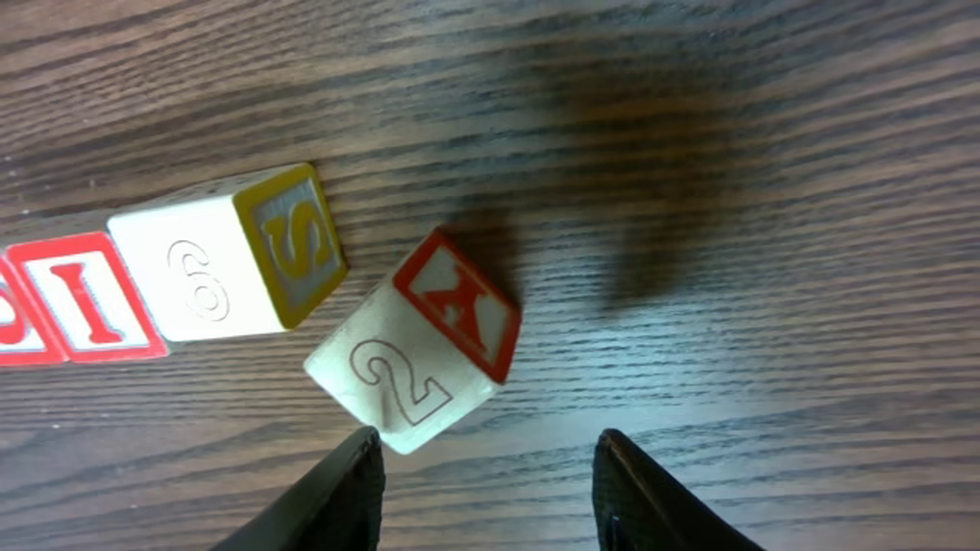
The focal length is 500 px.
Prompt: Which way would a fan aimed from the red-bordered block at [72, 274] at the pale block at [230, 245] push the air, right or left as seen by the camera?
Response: Right

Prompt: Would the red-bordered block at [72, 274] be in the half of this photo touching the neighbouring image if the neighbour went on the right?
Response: No

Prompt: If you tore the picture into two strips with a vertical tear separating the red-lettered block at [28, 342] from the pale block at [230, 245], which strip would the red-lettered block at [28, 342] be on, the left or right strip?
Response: Left

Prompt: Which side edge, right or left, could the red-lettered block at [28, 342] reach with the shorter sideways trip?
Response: Left

